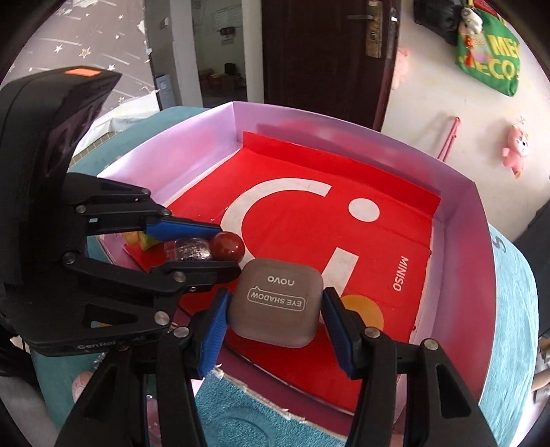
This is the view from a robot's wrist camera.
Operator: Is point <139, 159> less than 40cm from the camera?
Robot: Yes.
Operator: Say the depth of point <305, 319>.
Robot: 9.9cm.
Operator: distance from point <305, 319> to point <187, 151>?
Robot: 22.8cm.
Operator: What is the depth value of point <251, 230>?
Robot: 18.2cm.
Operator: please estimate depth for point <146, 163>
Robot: 18.4cm.
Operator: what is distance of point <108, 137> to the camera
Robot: 46.6cm.
